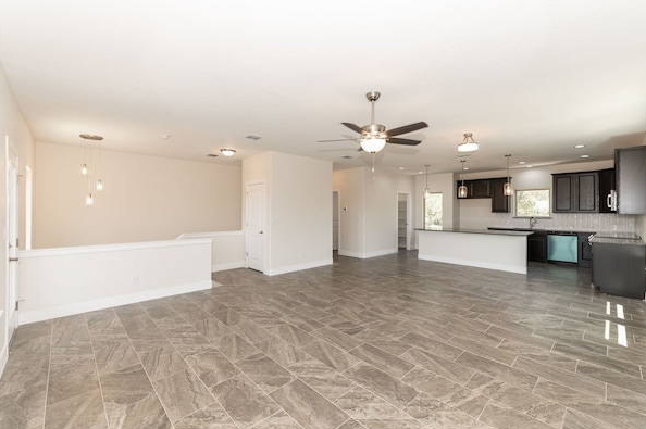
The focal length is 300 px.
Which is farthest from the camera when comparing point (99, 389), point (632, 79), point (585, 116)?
point (585, 116)

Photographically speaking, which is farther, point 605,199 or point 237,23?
point 605,199

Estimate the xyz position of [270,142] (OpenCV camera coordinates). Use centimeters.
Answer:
(-100, -137, 579)

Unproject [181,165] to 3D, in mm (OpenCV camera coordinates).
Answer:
(-3614, -1252, 7808)

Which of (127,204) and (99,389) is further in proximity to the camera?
(127,204)

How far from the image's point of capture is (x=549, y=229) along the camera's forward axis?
27.1 feet

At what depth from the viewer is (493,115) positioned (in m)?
4.06

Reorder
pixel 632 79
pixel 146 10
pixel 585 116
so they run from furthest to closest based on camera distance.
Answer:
pixel 585 116, pixel 632 79, pixel 146 10

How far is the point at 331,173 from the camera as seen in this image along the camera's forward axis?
785 centimetres

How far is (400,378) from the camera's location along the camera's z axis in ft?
8.33

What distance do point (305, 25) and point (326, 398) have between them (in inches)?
109

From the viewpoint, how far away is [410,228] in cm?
1063

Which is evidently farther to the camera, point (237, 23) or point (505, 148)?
point (505, 148)

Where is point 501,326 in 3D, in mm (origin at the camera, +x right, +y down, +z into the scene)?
(2181, 1363, 3618)

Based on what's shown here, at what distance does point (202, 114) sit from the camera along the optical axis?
4.17 m

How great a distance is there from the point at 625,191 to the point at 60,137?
9.33 metres

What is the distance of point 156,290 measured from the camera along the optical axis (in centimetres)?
491

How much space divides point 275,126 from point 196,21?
2577 mm

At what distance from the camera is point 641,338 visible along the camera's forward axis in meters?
3.24

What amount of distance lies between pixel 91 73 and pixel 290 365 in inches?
133

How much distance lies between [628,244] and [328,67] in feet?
18.1

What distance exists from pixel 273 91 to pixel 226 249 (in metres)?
4.75

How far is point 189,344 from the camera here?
322cm
